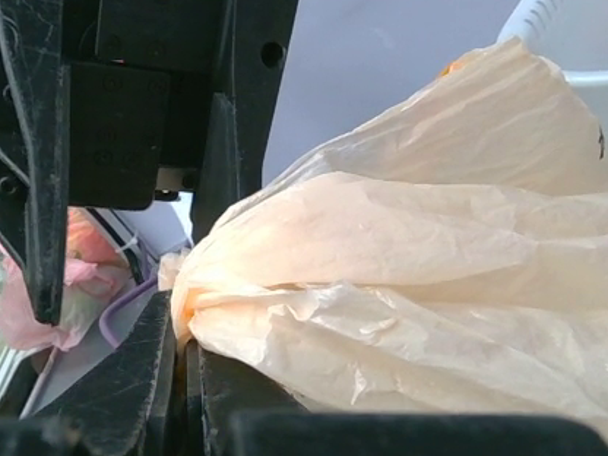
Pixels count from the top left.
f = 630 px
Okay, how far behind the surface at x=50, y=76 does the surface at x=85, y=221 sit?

Approx. 68.5 centimeters

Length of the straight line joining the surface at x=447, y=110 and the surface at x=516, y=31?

Approx. 34.9 centimeters

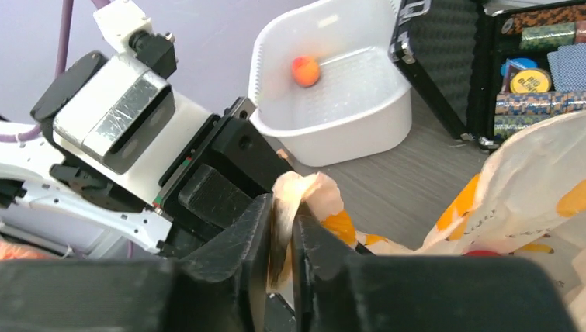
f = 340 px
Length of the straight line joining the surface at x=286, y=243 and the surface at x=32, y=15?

Approx. 64.4 centimeters

